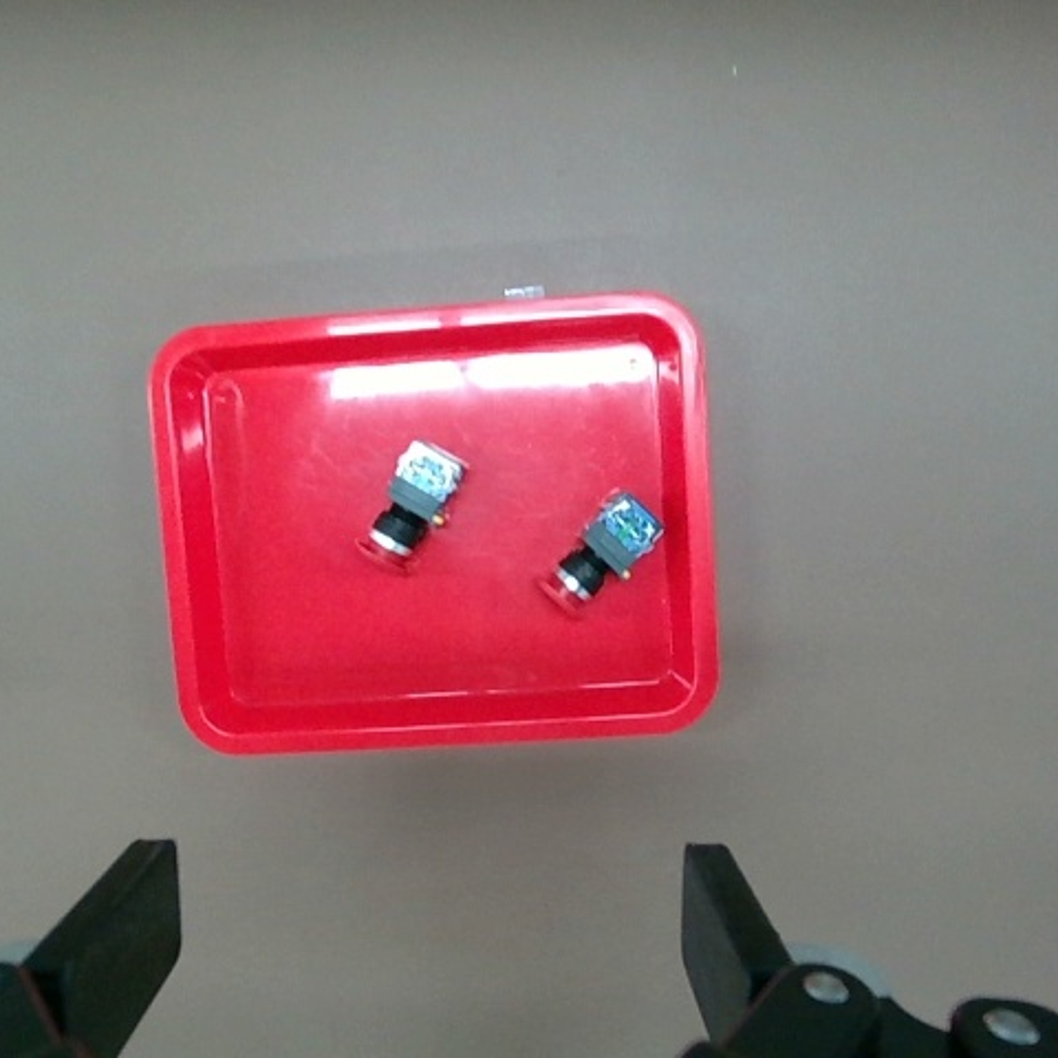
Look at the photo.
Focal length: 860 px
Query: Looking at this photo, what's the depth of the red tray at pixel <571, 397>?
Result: It's 20.9 inches away.
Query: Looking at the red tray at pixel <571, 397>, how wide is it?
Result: About 13.0 inches, judging by the image.
